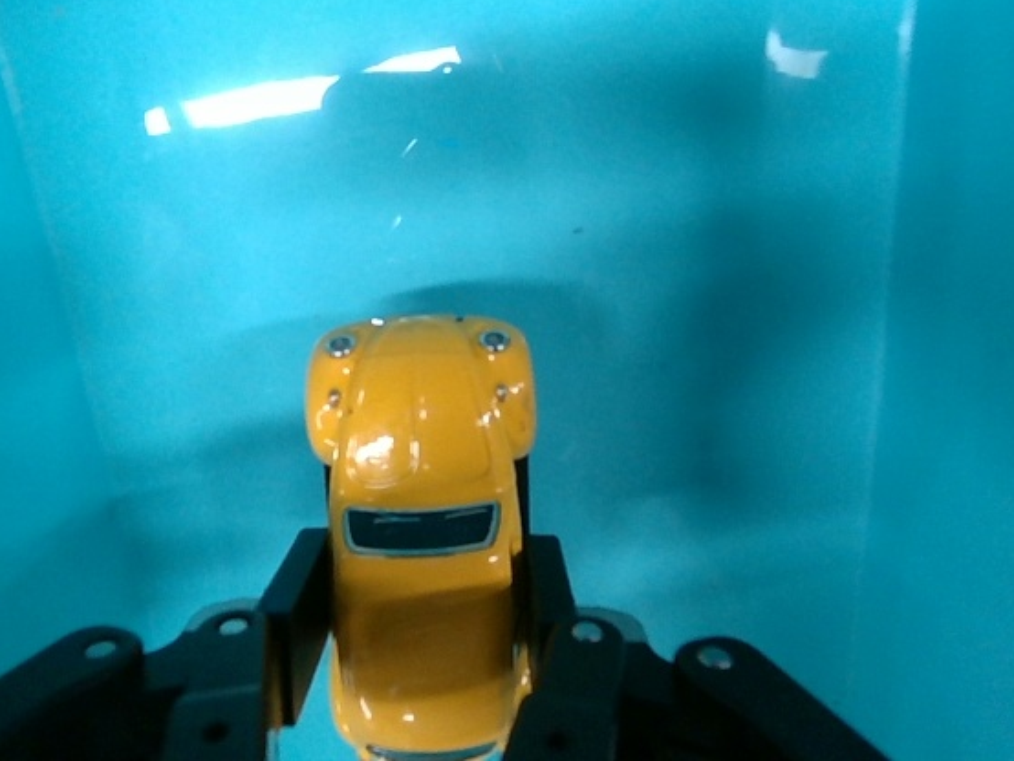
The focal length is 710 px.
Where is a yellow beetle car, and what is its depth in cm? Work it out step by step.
Location: (416, 524)
Edge pixels: (332, 538), (522, 538)
Size in the image = 522 - 332 = 190 px
Physical size ≈ 3.7 cm
Depth = focal length * physical size / size in the image = 710 * 3.7 / 190 = 13.8 cm
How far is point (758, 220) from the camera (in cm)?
18.7
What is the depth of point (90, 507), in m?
0.19
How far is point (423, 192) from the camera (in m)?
0.18
